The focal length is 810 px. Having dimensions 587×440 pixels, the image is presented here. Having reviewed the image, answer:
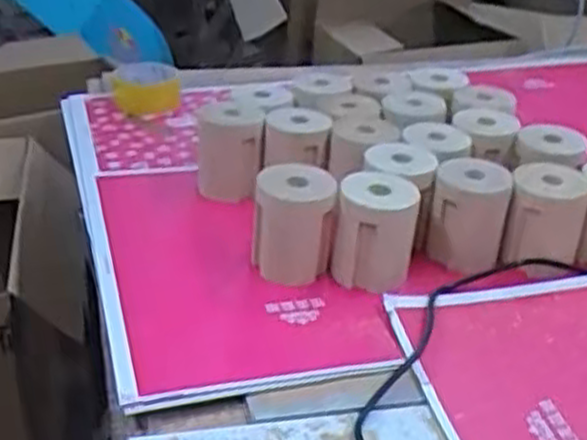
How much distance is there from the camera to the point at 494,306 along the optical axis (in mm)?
805

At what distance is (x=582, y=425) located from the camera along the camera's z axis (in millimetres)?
671

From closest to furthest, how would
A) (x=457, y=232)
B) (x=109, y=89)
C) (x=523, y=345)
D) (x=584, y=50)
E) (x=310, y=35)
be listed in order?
(x=523, y=345), (x=457, y=232), (x=109, y=89), (x=584, y=50), (x=310, y=35)

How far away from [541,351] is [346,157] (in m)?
0.31

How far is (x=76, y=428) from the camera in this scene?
147.6 centimetres

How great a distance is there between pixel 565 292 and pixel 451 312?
12.9cm

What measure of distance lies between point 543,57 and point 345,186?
2.548ft

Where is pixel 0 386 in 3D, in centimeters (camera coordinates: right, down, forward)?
(-39.3, 22.3, 108.3)

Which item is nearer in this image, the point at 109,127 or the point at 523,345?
the point at 523,345

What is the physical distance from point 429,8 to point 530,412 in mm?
1511

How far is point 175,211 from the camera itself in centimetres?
95.1

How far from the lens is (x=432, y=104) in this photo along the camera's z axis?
99.8 centimetres

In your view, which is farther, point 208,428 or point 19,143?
point 19,143

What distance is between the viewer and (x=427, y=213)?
0.83 metres

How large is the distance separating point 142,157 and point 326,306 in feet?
1.37

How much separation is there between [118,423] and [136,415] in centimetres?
2.4

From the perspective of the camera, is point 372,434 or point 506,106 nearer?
point 372,434

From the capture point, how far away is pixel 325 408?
2.238 feet

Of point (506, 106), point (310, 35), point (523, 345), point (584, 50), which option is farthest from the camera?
point (310, 35)

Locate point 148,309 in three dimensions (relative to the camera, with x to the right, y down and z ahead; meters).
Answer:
(-0.190, 0.117, 1.056)

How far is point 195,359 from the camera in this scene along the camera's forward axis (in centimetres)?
109.3

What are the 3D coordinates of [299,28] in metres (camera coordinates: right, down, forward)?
(0.013, -0.429, 1.806)

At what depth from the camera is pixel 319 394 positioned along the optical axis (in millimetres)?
697
